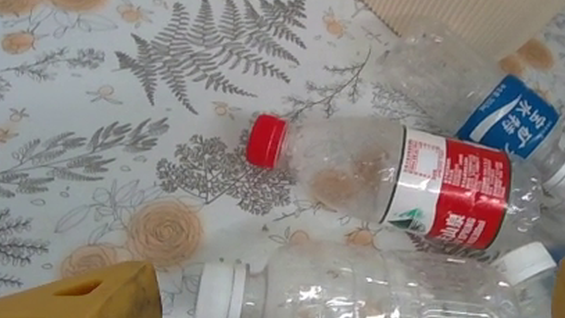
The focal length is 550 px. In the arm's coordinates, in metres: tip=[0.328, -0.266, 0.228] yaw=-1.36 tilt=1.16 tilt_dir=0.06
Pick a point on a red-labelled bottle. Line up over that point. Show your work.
Red-labelled bottle: pixel (428, 188)
Where the gripper would land: below the image
Error right in the image ≈ 0.096 m
Error up in the image ≈ 0.120 m
Image right, in the arm's axes = (cos(yaw), sin(yaw)) = (cos(-1.36), sin(-1.36)) = (0.209, -0.978)
Image up, in the arm's axes = (-sin(yaw), cos(yaw)) = (0.978, 0.209)
Move = error right · image right + error up · image up = 0.096 · (0.209, -0.978) + 0.120 · (0.978, 0.209) = (0.137, -0.069) m
New position = tip + move = (0.328, -0.266) + (0.137, -0.069) = (0.465, -0.335) m
Distance to move = √(0.137² + (-0.069)²) = 0.153 m
Lined up before moving (within 0.02 m)? 0.153 ≥ 0.02, so no
